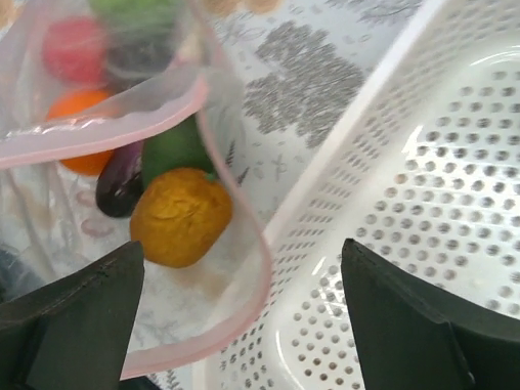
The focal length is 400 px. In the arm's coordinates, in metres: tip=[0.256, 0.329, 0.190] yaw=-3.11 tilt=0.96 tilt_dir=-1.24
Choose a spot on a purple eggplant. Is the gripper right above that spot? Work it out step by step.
Purple eggplant: at (118, 183)
Going straight down, the gripper lands at: (331, 231)
Offset right in the picture ≈ -0.155 m
Offset up in the picture ≈ 0.037 m
Picture right, in the arm's axes = (cos(yaw), sin(yaw)) = (cos(-3.11), sin(-3.11)) = (-1.000, -0.032)
Picture up, in the arm's axes = (-sin(yaw), cos(yaw)) = (0.032, -1.000)
Move = offset right × picture right + offset up × picture up = -0.155 × (-1.000, -0.032) + 0.037 × (0.032, -1.000) = (0.156, -0.032) m
New position = tip + move = (0.256, 0.329) + (0.156, -0.032) = (0.412, 0.297) m
Length of the move = √(0.156² + (-0.032)²) = 0.159 m
Lined up (within 0.02 m)? 0.159 ≥ 0.02, so no
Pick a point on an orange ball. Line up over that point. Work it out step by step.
Orange ball: at (81, 103)
Going straight down, the gripper lands at: (331, 231)
Offset right in the picture ≈ -0.196 m
Offset up in the picture ≈ 0.104 m
Picture right, in the arm's axes = (cos(yaw), sin(yaw)) = (cos(-3.11), sin(-3.11)) = (-1.000, -0.032)
Picture up, in the arm's axes = (-sin(yaw), cos(yaw)) = (0.032, -1.000)
Move = offset right × picture right + offset up × picture up = -0.196 × (-1.000, -0.032) + 0.104 × (0.032, -1.000) = (0.199, -0.098) m
New position = tip + move = (0.256, 0.329) + (0.199, -0.098) = (0.455, 0.231) m
Length of the move = √(0.199² + (-0.098)²) = 0.222 m
Already lined up (within 0.02 m)? 0.222 ≥ 0.02, so no
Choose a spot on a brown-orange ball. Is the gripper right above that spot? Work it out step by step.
Brown-orange ball: at (180, 214)
Going straight down, the gripper lands at: (331, 231)
Offset right in the picture ≈ -0.069 m
Offset up in the picture ≈ 0.013 m
Picture right, in the arm's axes = (cos(yaw), sin(yaw)) = (cos(-3.11), sin(-3.11)) = (-1.000, -0.032)
Picture up, in the arm's axes = (-sin(yaw), cos(yaw)) = (0.032, -1.000)
Move = offset right × picture right + offset up × picture up = -0.069 × (-1.000, -0.032) + 0.013 × (0.032, -1.000) = (0.069, -0.011) m
New position = tip + move = (0.256, 0.329) + (0.069, -0.011) = (0.325, 0.318) m
Length of the move = √(0.069² + (-0.011)²) = 0.070 m
Lined up (within 0.02 m)? 0.070 ≥ 0.02, so no
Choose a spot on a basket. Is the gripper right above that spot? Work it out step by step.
Basket: at (450, 247)
Going straight down, the gripper lands at: (331, 231)
Offset right in the picture ≈ 0.081 m
Offset up in the picture ≈ -0.010 m
Picture right, in the arm's axes = (cos(yaw), sin(yaw)) = (cos(-3.11), sin(-3.11)) = (-1.000, -0.032)
Picture up, in the arm's axes = (-sin(yaw), cos(yaw)) = (0.032, -1.000)
Move = offset right × picture right + offset up × picture up = 0.081 × (-1.000, -0.032) + (-0.010) × (0.032, -1.000) = (-0.081, 0.007) m
New position = tip + move = (0.256, 0.329) + (-0.081, 0.007) = (0.175, 0.336) m
Length of the move = √((-0.081)² + 0.007²) = 0.081 m
Lined up (within 0.02 m)? 0.081 ≥ 0.02, so no
